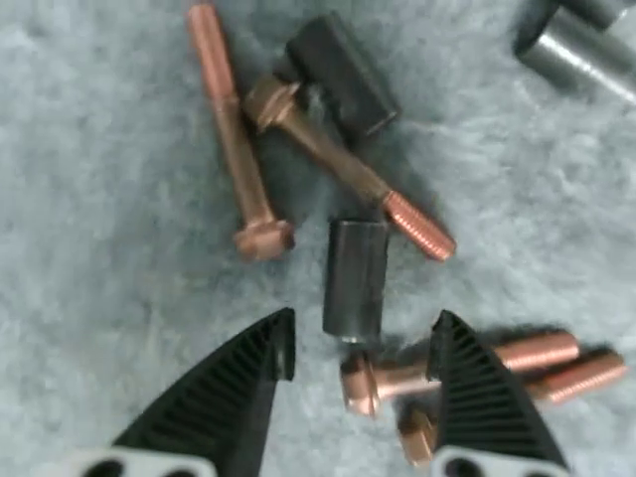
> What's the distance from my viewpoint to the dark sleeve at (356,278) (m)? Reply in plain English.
Relative to the camera, the dark sleeve at (356,278) sits at a depth of 0.126 m.
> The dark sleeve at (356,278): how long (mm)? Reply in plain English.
A ruler laid along the dark sleeve at (356,278) would read about 36 mm.
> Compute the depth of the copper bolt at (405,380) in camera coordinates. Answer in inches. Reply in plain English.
Seen from the camera, the copper bolt at (405,380) lies at a depth of 5.3 in.
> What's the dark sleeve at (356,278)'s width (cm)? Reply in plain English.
The width of the dark sleeve at (356,278) is 1.7 cm.
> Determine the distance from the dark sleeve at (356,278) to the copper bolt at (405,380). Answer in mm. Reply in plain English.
The segment joining the dark sleeve at (356,278) and the copper bolt at (405,380) has a length of 36 mm.
